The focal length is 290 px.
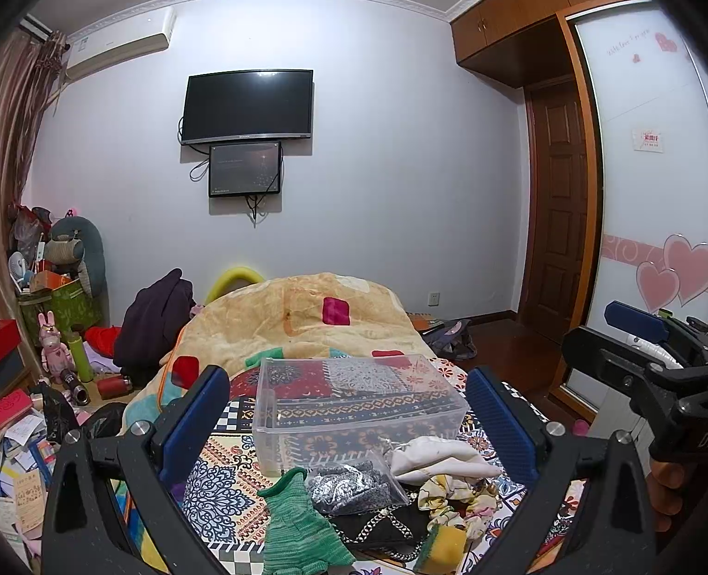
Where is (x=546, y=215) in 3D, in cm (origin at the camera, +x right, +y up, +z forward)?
(149.2, 55.6, 178.8)

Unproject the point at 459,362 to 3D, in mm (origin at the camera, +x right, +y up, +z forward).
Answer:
(639, -454, 1594)

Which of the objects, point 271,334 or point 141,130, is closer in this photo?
point 271,334

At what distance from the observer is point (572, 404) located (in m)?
1.02

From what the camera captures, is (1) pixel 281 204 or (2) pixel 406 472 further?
(1) pixel 281 204

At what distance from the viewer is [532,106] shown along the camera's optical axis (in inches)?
64.92

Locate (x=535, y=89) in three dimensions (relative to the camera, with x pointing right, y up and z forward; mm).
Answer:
(1500, 1622, 1547)

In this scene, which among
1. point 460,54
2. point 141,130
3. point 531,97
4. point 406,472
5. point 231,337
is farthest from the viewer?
point 531,97

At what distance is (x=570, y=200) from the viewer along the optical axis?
1525 mm

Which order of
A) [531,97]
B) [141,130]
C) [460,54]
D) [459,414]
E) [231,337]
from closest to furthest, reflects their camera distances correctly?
[459,414]
[231,337]
[141,130]
[460,54]
[531,97]

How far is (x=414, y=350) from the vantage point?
77.9 centimetres

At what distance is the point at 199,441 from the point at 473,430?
0.40m

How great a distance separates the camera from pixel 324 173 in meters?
1.53

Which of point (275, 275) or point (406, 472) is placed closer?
point (406, 472)

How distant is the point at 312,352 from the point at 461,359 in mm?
1267

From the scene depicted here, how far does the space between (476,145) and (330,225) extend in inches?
49.32

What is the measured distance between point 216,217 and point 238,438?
4.557ft

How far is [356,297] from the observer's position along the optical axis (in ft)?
2.98

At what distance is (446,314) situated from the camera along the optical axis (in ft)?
6.74

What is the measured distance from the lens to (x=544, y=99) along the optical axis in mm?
1502

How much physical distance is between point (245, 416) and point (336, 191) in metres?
1.43

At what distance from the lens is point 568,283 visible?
1.63 meters

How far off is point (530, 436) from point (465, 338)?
1.73 meters
